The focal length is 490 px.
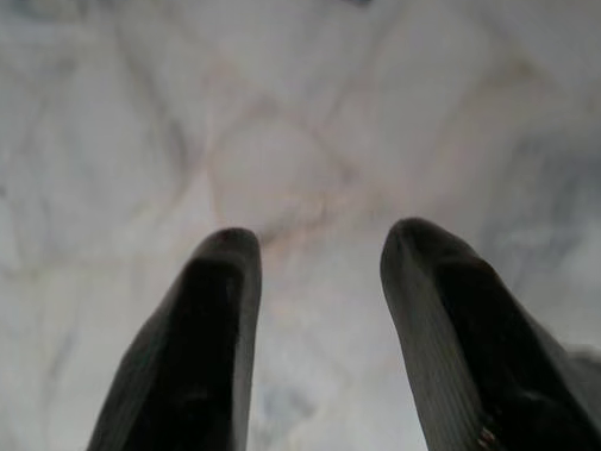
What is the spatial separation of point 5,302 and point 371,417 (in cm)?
66.0

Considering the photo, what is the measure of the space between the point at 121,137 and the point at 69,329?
13.39 inches

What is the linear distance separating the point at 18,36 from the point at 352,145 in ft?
2.15

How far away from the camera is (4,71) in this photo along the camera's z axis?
85.9cm

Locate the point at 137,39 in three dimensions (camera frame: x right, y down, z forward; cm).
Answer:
(-27.9, -31.9, 80.9)

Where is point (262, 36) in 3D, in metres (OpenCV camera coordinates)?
(-0.062, -0.307, 0.771)

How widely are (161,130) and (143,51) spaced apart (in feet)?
0.47

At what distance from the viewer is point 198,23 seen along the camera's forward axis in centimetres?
79.3

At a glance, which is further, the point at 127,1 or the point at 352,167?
the point at 127,1

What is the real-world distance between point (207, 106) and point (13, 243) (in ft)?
1.42

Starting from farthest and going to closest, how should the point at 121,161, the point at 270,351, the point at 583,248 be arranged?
the point at 121,161, the point at 270,351, the point at 583,248

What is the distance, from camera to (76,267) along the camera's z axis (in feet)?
2.69

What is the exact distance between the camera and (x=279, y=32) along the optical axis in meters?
0.77

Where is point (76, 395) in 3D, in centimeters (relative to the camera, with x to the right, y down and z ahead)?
(-37.9, 28.8, 81.7)

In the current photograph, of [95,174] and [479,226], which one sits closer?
[479,226]

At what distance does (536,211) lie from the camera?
63.2 cm

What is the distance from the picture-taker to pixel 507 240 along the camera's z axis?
63.9 centimetres

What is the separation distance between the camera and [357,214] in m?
0.68

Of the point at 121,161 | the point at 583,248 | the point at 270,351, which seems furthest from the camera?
the point at 121,161

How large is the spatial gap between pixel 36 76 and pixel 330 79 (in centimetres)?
53.5

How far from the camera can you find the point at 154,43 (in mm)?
804

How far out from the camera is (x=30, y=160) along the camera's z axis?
2.768ft

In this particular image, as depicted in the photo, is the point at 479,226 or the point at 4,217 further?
the point at 4,217
